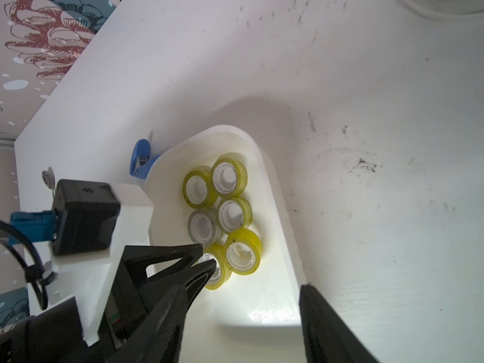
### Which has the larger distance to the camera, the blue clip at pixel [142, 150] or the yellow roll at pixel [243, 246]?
the blue clip

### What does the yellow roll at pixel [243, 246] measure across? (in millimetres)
42 millimetres

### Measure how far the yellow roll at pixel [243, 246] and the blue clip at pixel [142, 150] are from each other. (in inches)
8.8 inches

